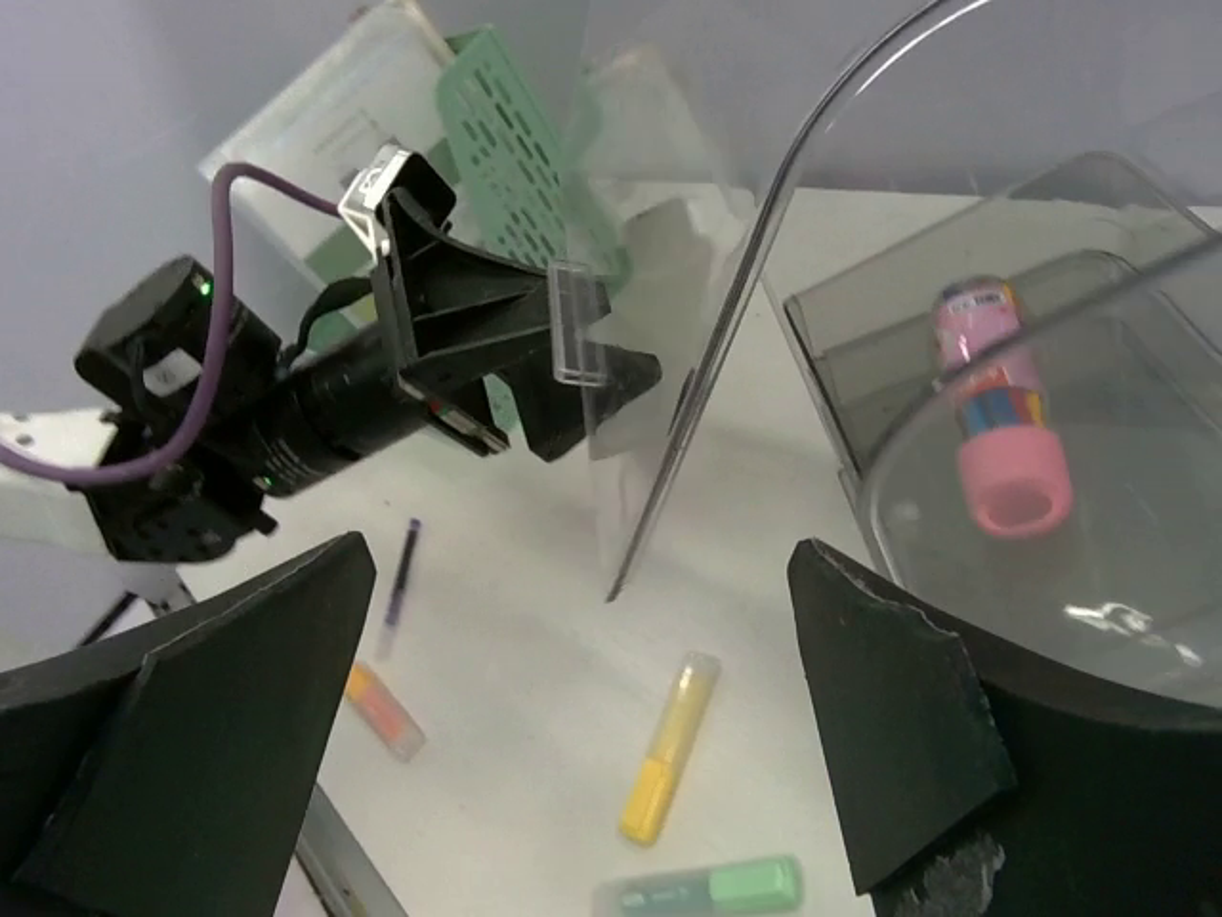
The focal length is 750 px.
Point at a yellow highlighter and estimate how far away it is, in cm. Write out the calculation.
Pixel: (663, 765)
Edges: (634, 840), (706, 656)
Size in the image = sqrt((706 - 634)^2 + (840 - 656)^2) = 198 px
Actual size ≈ 11.8 cm
Distance = focal length * actual size / size in the image = 750 * 11.8 / 198 = 44.7 cm
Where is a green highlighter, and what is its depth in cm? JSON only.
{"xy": [757, 887], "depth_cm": 38.5}
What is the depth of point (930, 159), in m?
0.643
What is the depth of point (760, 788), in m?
0.427
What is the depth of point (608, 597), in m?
0.550
